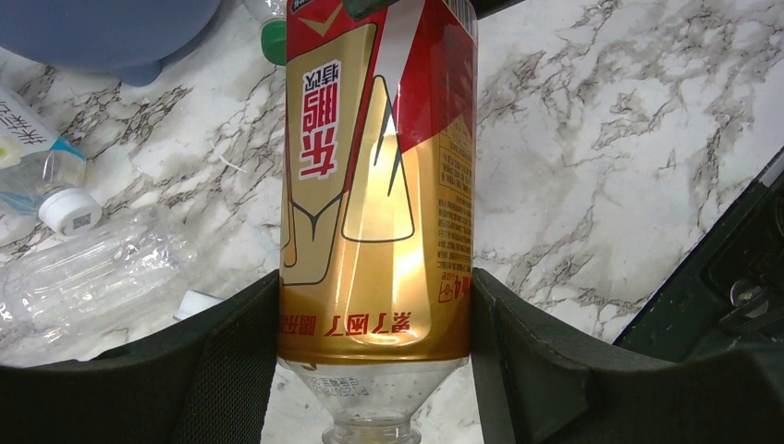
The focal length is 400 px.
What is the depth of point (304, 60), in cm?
12.7
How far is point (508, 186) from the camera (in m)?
0.328
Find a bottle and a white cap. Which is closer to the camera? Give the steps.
Bottle: at (376, 207), depth ≈ 11.1 cm
White cap: at (69, 212), depth ≈ 25.6 cm
Compare the depths: 11.1 < 25.6
Closer: bottle
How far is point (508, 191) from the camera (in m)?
0.327
